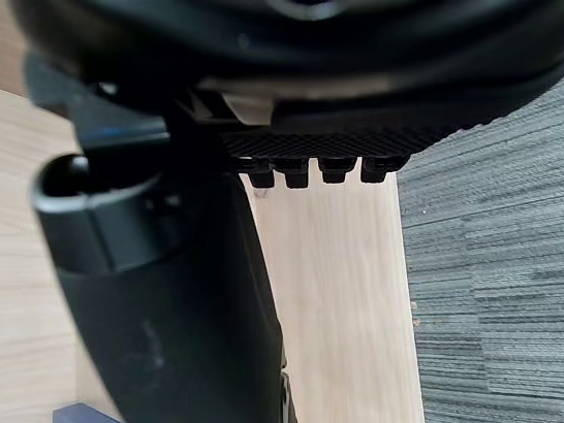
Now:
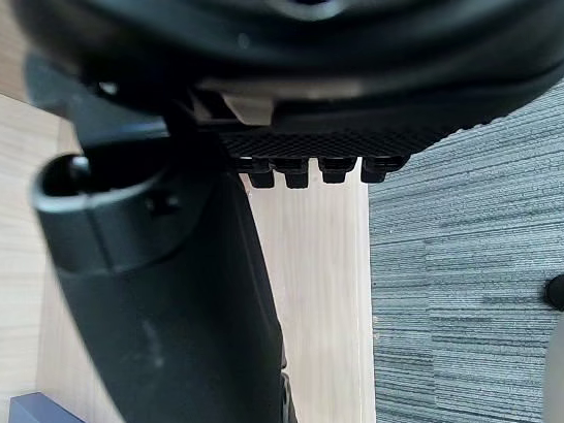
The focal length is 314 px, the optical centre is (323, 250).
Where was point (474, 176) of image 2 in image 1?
[513, 145]
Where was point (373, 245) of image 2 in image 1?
[406, 227]
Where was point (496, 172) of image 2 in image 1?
[537, 139]
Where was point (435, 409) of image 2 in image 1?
[488, 394]
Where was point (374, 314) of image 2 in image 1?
[412, 299]
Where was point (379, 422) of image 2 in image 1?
[427, 411]
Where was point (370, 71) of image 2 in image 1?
on the gripper
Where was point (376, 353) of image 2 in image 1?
[418, 340]
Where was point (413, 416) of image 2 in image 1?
[464, 403]
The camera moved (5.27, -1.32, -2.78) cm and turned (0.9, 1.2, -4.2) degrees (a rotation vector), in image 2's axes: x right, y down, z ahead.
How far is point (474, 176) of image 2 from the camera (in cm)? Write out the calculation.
In image 1: (513, 145)
Lens distortion: small
Corrected for the turn = (513, 145) rotated by (-0.9, -1.2, 4.2) degrees = (510, 165)
Shift in x = 510 − 474 = 36 px
Pixels from centre = 510 − 323 = 187 px
Depth = (focal length × move right − pixels from centre × move ahead) ÷ shift = (314 × 5.27 − 187 × (-2.78)) ÷ 36 = (1654.78 − (-519.86)) ÷ 36 = 2174.64 ÷ 36 = 60.4 cm
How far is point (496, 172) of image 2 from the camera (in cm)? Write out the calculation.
In image 1: (537, 139)
Lens distortion: small
Corrected for the turn = (537, 139) rotated by (-0.9, -1.2, 4.2) degrees = (534, 161)
Shift in x = 534 − 496 = 38 px
Pixels from centre = 534 − 323 = 211 px
Depth = (focal length × move right − pixels from centre × move ahead) ÷ shift = (314 × 5.27 − 211 × (-2.78)) ÷ 38 = (1654.78 − (-586.58)) ÷ 38 = 2241.36 ÷ 38 = 59.0 cm
